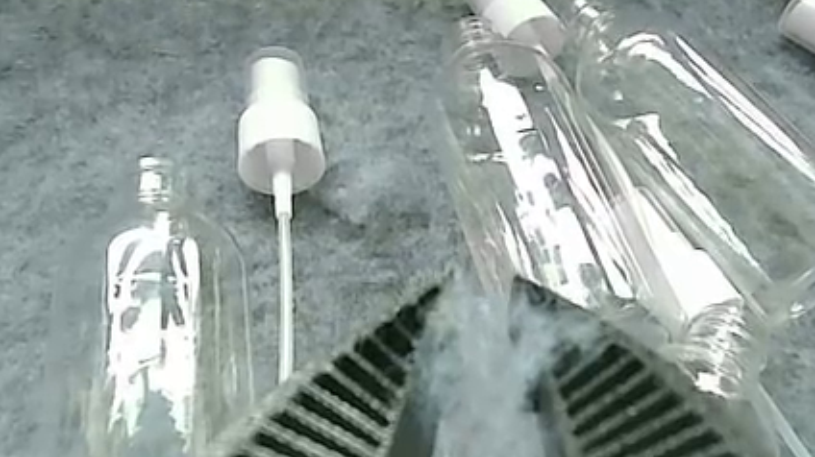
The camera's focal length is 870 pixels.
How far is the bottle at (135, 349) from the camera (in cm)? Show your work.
Actual span ≈ 4.6 cm
Endpoints: (53, 343), (250, 359)
Span in pixels = √((250 - 53)² + (359 - 343)²) = 198 px
Depth = focal length × actual span / span in pixels = 870 × 4.6 / 198 = 20.2 cm
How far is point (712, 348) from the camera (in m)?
0.203
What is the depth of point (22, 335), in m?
0.205
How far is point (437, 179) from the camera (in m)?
0.250
